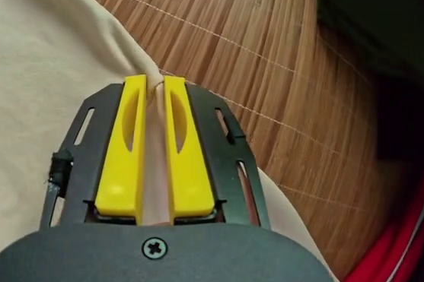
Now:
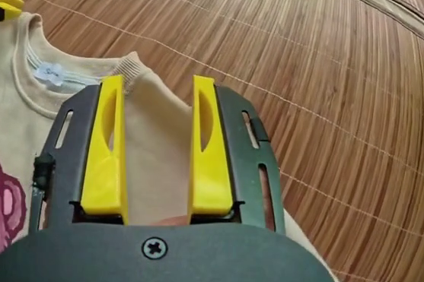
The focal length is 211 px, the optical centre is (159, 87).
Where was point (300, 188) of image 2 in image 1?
[131, 2]
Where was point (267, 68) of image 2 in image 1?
out of view
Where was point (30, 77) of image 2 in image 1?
out of view
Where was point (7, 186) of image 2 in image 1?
out of view
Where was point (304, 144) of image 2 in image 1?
out of view
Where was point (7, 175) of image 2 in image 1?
out of view
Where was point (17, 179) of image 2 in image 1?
out of view
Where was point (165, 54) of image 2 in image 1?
out of view
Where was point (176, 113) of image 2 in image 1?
out of view
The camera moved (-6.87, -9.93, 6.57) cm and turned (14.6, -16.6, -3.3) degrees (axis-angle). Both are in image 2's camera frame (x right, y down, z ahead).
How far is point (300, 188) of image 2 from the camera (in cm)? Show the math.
In image 1: (131, 2)
Lens distortion: too large to triangulate
Depth by eye ~ 12.2 cm
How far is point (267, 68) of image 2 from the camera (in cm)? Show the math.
In image 1: out of view, so can't triangulate
Depth by eye ~ 16.6 cm
